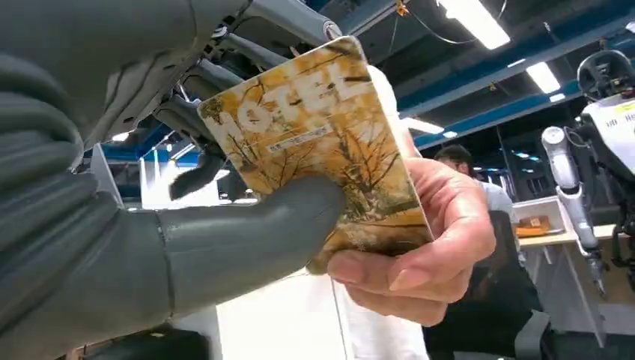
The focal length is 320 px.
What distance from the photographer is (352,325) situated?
50.9cm

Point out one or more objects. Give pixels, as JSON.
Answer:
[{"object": "card", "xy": [329, 143]}]
